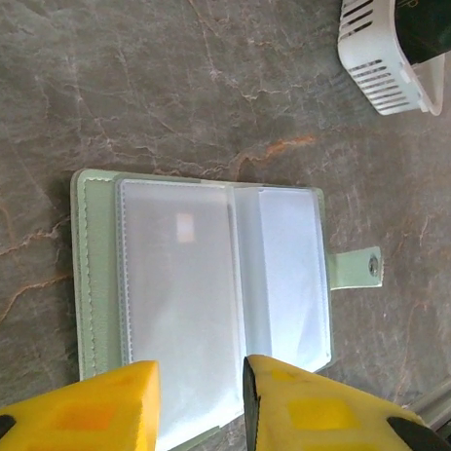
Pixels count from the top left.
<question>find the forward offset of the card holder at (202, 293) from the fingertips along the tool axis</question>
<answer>About 0.055 meters</answer>
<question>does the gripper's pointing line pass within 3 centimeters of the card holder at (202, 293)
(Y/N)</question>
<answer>Y</answer>
